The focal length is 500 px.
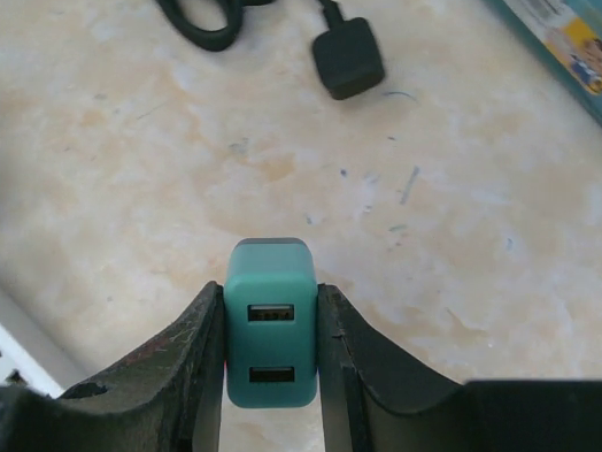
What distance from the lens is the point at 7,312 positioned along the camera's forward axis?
257 millimetres

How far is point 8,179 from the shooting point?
0.918ft

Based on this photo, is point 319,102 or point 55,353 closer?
point 55,353

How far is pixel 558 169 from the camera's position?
11.61 inches

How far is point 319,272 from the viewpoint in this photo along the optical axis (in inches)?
11.06

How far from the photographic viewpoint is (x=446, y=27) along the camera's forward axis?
303 millimetres

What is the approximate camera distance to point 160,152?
0.937 ft

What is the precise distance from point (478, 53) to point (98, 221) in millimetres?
246

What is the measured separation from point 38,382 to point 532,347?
0.261 m

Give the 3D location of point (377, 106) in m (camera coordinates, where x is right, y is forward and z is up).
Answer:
(0.045, 0.295, 0.071)

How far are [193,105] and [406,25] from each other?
0.137 m

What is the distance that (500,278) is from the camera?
0.285 meters

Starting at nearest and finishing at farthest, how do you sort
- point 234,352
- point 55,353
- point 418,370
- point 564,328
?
point 418,370
point 234,352
point 55,353
point 564,328

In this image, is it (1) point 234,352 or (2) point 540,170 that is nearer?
(1) point 234,352

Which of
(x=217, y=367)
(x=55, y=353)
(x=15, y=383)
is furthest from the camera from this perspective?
(x=55, y=353)

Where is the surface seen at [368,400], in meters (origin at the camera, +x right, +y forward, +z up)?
(0.009, 0.067, -0.024)

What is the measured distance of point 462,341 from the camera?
0.917 ft

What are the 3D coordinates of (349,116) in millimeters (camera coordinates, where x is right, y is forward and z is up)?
(29, 293, 64)

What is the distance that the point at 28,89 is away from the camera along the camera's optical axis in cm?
28.7

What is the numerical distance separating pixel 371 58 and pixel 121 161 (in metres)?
0.151

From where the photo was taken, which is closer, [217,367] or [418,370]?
[418,370]

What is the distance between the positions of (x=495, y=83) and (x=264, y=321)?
23.7 centimetres

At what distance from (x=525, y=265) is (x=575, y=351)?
0.180 ft
